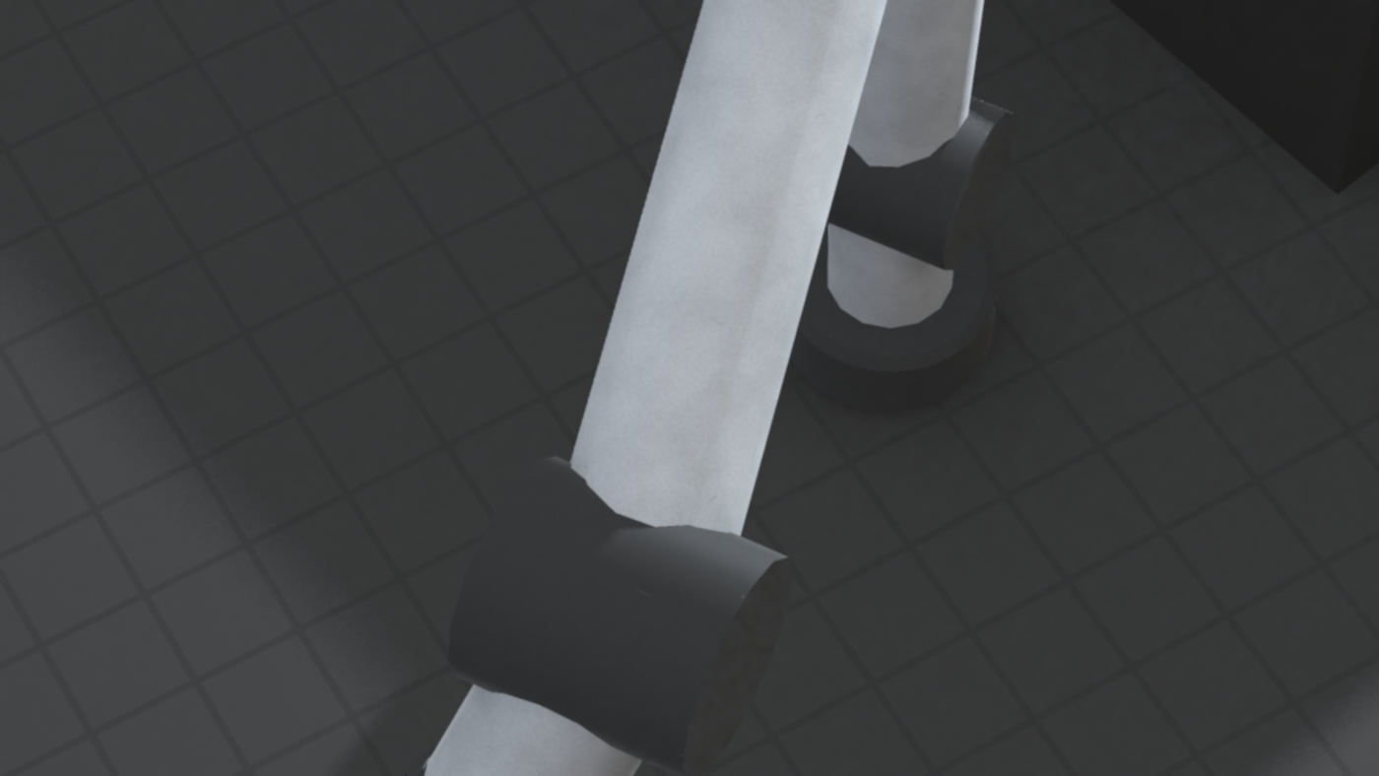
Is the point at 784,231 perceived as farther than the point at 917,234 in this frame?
No

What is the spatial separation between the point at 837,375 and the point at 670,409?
1.581ft

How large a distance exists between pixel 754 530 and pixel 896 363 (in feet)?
0.263

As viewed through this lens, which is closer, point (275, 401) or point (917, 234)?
point (917, 234)

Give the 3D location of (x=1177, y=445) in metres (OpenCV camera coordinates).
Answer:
(0.180, 0.021, 1.485)

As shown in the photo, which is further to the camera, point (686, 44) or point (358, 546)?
point (686, 44)

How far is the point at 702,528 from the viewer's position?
99.7 centimetres

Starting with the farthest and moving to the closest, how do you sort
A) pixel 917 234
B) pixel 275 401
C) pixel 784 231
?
pixel 275 401
pixel 917 234
pixel 784 231

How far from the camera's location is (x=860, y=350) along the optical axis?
146.8cm

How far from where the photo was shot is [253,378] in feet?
4.942

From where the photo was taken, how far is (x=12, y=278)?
1.532 m

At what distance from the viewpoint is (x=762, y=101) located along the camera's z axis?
1.027 meters

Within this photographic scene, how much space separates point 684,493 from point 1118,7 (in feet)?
2.125

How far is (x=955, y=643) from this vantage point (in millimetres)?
1441

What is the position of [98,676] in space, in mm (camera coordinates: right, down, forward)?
(-211, 103, 1439)

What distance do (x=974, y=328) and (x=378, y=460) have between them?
0.225m

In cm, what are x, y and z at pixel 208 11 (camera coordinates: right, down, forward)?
(-19.2, -15.0, 160.0)

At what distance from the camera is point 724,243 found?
101.5 cm

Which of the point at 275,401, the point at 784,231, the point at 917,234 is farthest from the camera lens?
the point at 275,401

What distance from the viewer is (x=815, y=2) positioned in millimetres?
1037

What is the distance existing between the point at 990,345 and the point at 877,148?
0.469 ft

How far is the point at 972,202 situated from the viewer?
4.628 ft

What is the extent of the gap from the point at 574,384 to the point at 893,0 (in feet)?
0.791
